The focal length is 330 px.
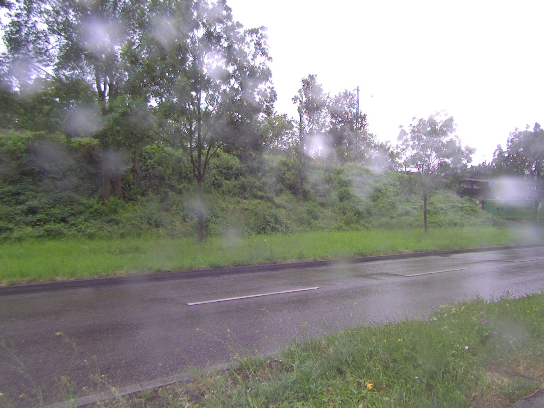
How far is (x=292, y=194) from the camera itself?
79.6 feet

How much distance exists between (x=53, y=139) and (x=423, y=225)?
77.4 feet

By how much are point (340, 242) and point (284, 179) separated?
1187cm

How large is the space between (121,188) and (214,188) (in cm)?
531

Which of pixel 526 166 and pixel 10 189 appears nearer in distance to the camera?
pixel 10 189

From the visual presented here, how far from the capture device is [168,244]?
1258cm

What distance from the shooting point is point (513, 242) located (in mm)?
18406

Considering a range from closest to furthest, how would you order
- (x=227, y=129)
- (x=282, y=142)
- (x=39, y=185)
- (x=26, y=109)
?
(x=227, y=129)
(x=26, y=109)
(x=39, y=185)
(x=282, y=142)

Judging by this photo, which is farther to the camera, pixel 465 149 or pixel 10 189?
pixel 465 149

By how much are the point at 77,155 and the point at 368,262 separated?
16755 millimetres

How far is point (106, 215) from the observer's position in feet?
52.3

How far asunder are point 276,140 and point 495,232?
37.6 metres

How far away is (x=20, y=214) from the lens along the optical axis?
538 inches

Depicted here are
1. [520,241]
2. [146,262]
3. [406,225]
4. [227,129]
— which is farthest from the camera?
[406,225]

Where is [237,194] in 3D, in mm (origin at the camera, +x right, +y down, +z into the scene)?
(-2173, -553, 21230)

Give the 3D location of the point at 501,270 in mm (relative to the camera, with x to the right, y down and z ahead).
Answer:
(6493, 1791, 9429)

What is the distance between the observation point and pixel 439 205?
31.1 meters

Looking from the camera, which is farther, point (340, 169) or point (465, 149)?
point (340, 169)

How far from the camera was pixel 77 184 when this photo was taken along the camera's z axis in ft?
54.7

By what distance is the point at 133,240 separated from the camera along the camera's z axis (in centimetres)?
1337

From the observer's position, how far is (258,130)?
37.6ft

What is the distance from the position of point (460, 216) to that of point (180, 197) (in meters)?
24.1

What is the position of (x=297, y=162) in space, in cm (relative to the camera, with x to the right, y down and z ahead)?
(184, -287, 2406)
